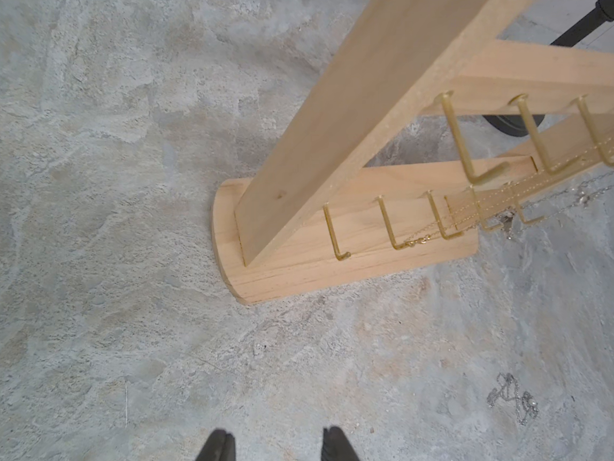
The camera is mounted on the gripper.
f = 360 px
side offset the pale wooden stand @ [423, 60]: right: 4 cm
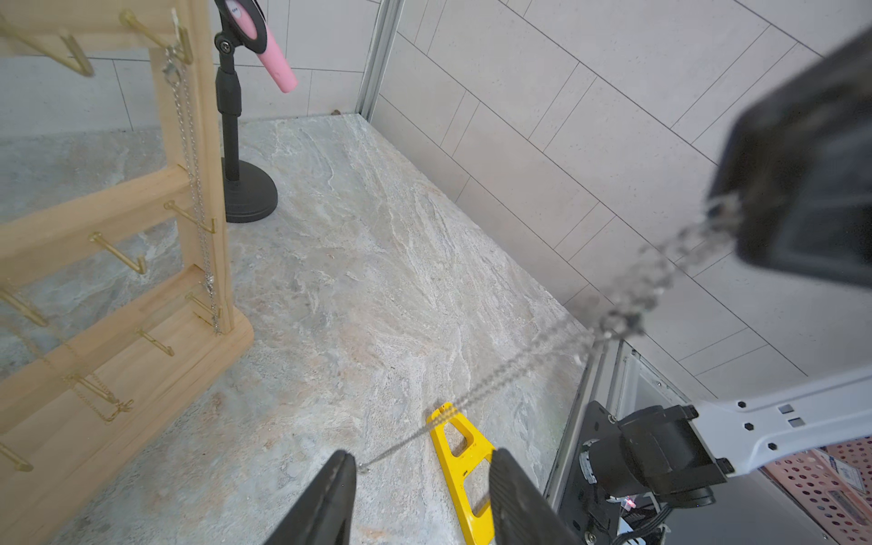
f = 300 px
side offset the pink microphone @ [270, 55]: left: 16 cm
